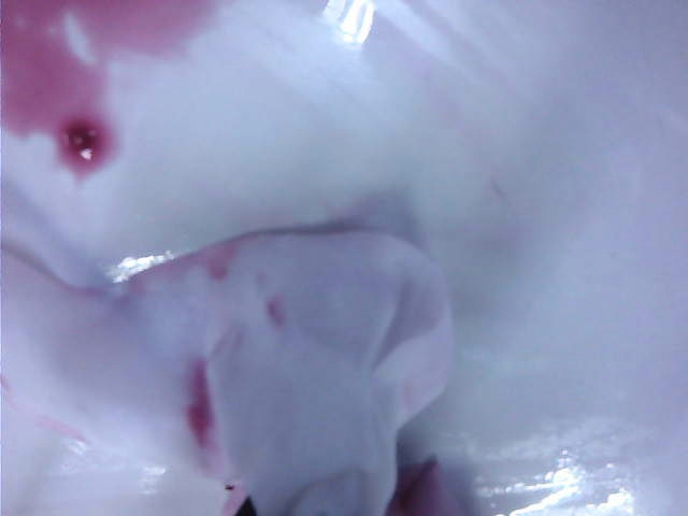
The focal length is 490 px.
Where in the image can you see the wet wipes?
(324, 356)

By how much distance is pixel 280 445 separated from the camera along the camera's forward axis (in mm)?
99

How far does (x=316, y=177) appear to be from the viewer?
0.334 ft
